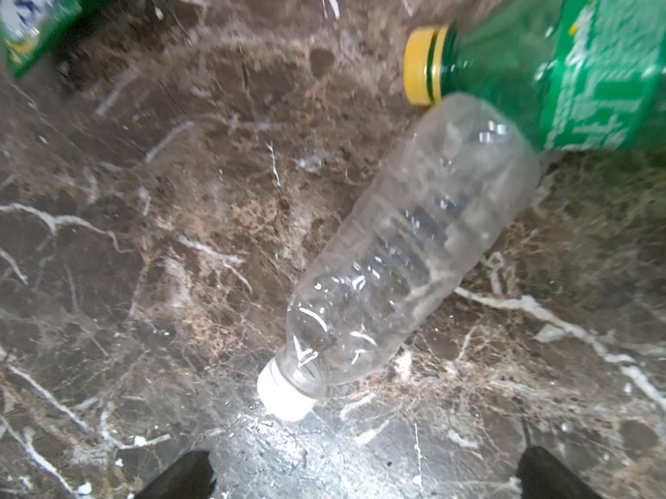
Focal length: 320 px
Were the wrist camera rolled upside down about its lens axis, would the yellow cap at 428,38 show up to the left or right of the green bottle at 602,74?
Answer:
Right
The arm must reach the green bottle at 602,74, starting from the yellow cap at 428,38; which direction across the image is that, left or right?
Answer:
Right
